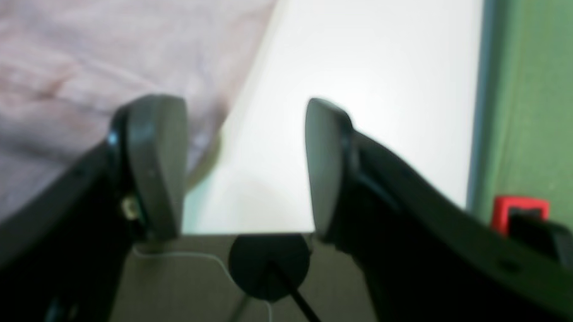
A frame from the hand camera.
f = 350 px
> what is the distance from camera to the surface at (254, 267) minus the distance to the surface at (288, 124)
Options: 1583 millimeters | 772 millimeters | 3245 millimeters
772 millimeters
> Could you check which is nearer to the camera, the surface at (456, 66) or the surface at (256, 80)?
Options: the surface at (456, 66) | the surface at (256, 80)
the surface at (256, 80)
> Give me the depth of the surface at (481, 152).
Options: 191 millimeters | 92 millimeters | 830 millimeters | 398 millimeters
191 millimeters
